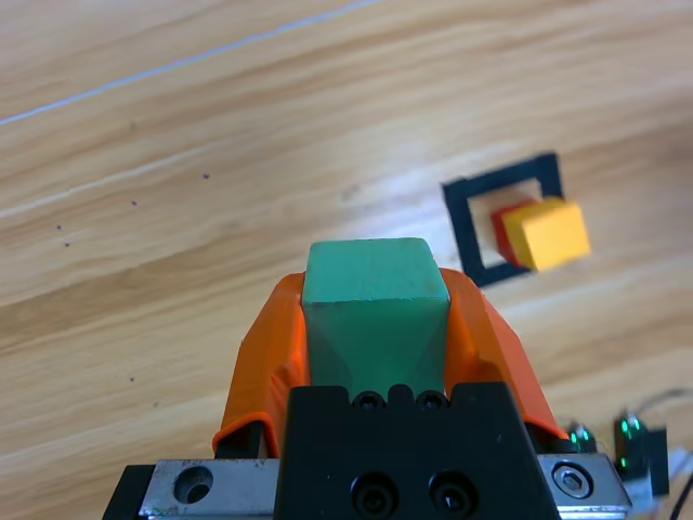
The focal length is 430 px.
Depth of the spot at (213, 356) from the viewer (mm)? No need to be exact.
397

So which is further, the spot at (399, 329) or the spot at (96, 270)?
spot at (96, 270)

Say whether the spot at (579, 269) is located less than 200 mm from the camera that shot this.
No.

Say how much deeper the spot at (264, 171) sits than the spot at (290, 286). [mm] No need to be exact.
229

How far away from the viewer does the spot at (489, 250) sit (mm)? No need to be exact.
379

